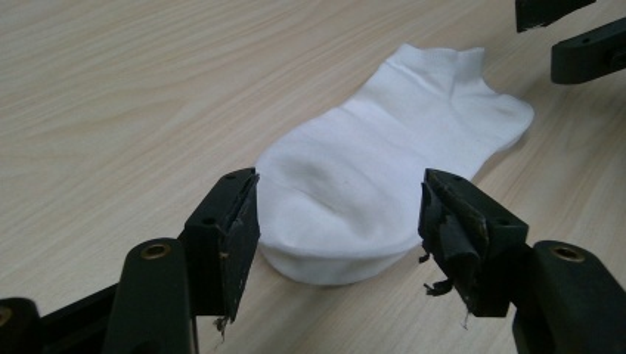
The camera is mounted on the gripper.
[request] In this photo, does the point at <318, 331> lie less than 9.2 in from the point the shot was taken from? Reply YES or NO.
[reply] YES
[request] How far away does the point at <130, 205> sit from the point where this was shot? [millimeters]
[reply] Approximately 143 mm.
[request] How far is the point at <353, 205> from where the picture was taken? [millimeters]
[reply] Close to 141 mm.
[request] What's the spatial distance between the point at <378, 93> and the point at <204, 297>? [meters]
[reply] Best guess: 0.150 m.
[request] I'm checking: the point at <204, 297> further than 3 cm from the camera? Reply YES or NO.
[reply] YES
